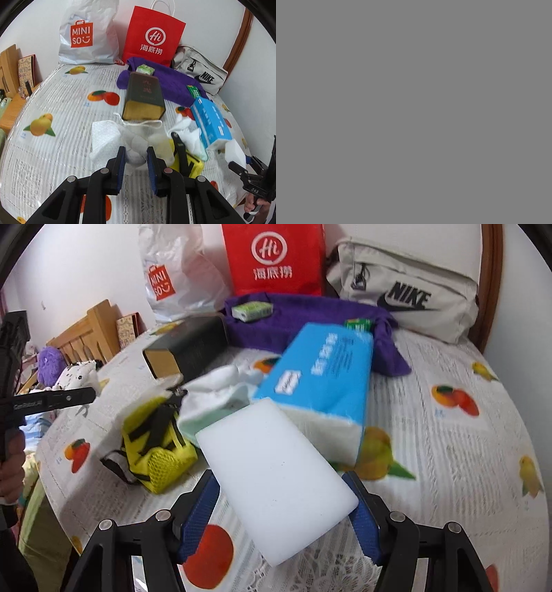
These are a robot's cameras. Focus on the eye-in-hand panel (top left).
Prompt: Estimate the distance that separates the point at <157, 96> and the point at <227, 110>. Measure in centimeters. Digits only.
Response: 54

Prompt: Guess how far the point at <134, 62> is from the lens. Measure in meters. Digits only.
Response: 0.43

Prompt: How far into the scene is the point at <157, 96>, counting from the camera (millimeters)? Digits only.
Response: 223

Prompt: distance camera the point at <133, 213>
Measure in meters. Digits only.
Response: 0.11

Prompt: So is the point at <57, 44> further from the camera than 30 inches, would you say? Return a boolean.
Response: False

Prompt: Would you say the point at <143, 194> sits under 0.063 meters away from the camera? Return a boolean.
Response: False

